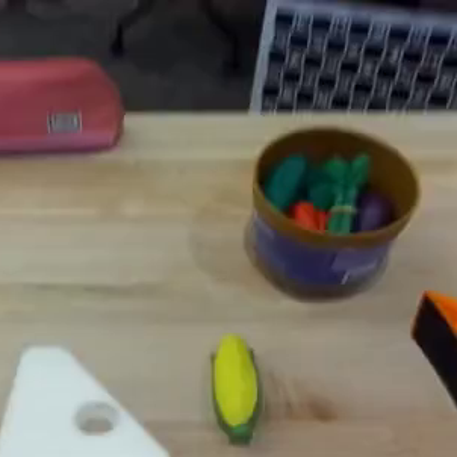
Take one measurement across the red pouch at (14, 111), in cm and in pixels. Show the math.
Real span ≈ 9.8 cm
Edge pixels: (13, 60), (16, 151)
Apparent span = √((16 - 13)² + (151 - 60)²) = 91 px
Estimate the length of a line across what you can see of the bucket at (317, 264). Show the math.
Real span ≈ 15.4 cm
Edge pixels: (322, 295), (343, 131)
Apparent span = √((343 - 322)² + (295 - 131)²) = 165 px
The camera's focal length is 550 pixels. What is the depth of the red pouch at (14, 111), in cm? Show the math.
Distance = focal length × real span / apparent span = 550 × 9.8 / 91 = 59.2 cm
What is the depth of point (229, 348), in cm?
44.4
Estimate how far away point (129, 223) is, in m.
0.573
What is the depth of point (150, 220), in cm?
57.6
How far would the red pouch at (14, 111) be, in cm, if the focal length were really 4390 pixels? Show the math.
Distance = focal length × real span / apparent span = 4390 × 9.8 / 91 = 472.8 cm
